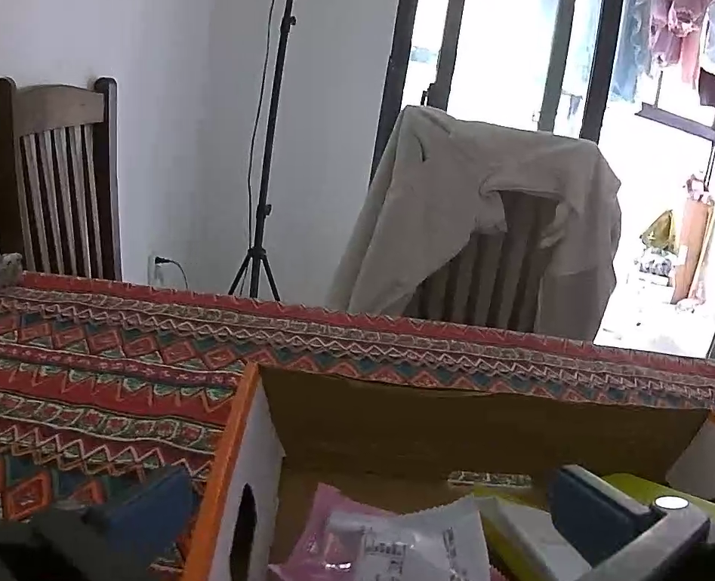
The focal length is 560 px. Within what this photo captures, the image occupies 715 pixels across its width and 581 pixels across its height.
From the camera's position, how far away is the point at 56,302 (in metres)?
0.519

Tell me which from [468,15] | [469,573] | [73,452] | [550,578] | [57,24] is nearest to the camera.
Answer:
[469,573]

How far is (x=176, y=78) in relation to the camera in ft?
4.655

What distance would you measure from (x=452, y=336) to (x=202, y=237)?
1395 mm

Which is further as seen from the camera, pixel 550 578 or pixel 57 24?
pixel 57 24

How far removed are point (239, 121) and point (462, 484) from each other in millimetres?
1577

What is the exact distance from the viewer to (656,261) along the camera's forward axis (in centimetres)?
354.0

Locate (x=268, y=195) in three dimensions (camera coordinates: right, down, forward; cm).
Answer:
(-28.0, -30.2, 175.0)

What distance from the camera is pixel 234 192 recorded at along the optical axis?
1766 millimetres

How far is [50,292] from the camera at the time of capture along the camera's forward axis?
536 millimetres

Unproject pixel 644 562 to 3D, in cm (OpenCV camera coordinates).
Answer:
(4.3, 4.0, 6.9)

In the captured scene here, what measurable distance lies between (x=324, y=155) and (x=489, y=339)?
1308mm

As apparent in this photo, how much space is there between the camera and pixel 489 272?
1.143m

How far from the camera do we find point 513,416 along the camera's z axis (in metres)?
0.336

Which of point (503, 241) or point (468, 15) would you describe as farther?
point (468, 15)

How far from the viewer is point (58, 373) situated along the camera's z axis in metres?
0.395

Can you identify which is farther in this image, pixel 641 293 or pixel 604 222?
pixel 641 293

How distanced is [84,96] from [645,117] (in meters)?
3.464

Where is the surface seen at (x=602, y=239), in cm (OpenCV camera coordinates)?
(49.3, -10.9, 106.3)

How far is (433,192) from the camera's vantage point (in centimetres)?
109.9

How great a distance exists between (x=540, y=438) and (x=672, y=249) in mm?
3828

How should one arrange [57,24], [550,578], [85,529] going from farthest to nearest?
[57,24], [550,578], [85,529]

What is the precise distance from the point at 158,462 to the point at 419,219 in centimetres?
86.1
